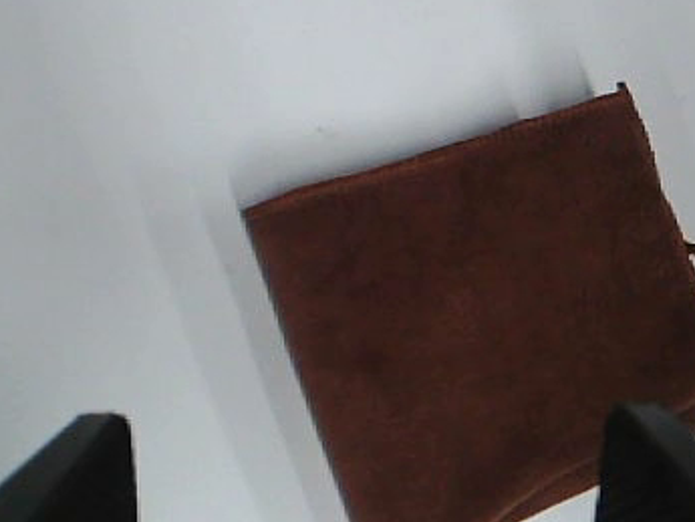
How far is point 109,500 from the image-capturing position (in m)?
0.109

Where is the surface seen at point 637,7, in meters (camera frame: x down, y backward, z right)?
(-0.110, -0.425, 0.125)

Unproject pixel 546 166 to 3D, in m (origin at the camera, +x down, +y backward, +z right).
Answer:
(-0.037, -0.382, 0.077)

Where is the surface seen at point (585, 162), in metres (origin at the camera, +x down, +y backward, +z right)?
(-0.039, -0.387, 0.093)

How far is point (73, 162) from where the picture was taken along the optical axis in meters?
0.335

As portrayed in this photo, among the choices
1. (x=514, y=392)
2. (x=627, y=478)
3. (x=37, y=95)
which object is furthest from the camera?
(x=514, y=392)

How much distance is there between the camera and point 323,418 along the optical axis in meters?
0.351

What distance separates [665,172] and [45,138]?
253 mm

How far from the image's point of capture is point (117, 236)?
0.338 meters

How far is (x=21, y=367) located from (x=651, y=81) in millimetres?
279

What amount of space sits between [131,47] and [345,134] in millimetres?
83

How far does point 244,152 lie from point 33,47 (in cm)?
7.9

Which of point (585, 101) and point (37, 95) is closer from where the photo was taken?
point (37, 95)

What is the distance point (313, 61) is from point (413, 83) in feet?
0.136

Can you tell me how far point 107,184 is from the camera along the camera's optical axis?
13.32 inches

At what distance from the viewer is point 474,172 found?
1.222ft

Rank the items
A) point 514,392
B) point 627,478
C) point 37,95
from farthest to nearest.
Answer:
point 514,392
point 37,95
point 627,478

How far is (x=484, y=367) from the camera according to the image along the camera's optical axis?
14.43 inches

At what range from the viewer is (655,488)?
4.01 inches

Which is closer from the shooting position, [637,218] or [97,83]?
[97,83]

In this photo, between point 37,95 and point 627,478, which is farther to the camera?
point 37,95

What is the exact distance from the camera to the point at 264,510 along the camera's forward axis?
13.71 inches

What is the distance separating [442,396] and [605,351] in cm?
7.0
